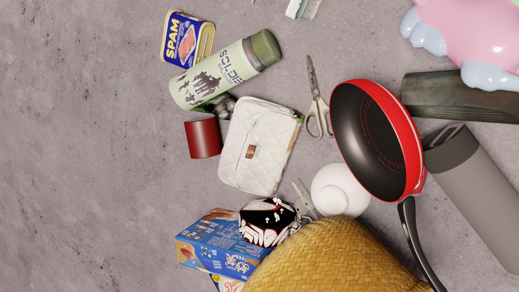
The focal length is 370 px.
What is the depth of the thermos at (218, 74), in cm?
74.8
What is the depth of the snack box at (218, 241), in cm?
80.7
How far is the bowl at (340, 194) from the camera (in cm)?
71.8
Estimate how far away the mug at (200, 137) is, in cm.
84.6
